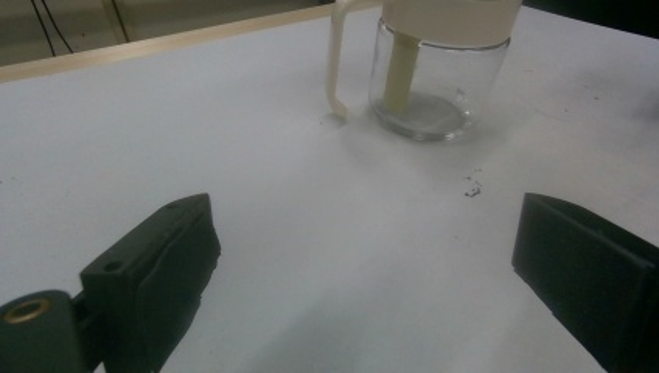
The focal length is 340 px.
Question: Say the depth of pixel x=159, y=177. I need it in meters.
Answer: 0.196 m.

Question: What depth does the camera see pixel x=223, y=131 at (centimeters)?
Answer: 23.3 cm from the camera.

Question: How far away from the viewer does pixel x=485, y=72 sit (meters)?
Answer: About 0.205 m.

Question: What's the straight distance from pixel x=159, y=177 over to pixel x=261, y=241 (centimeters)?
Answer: Around 7.9 cm, point to point.

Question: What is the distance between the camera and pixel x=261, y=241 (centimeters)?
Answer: I'd say 16.6 cm.

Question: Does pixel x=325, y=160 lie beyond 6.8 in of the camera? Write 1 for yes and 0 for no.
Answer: 1

